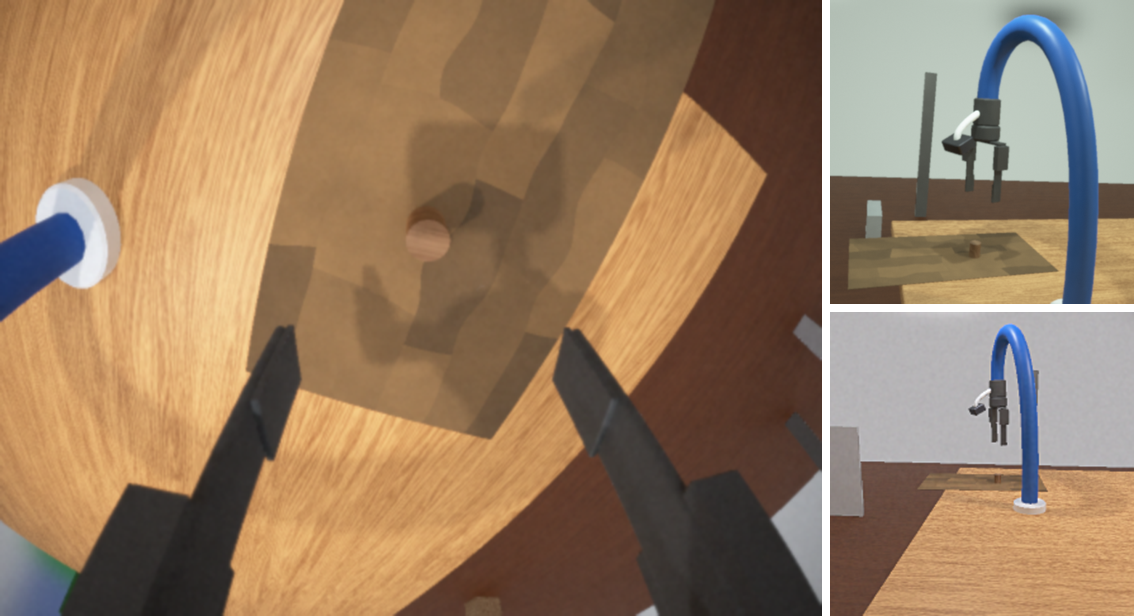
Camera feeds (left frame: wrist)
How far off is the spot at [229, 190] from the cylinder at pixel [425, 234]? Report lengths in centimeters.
Approx. 13.8 cm

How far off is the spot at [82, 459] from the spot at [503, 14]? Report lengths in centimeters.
Approx. 67.8 cm

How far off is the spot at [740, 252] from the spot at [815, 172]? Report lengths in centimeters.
Approx. 58.0 cm

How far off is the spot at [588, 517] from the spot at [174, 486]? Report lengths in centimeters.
Approx. 227.9 cm

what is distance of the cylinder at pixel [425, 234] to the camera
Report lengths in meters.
Approx. 0.224 m

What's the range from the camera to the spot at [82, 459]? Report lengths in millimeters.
Approx. 399 mm

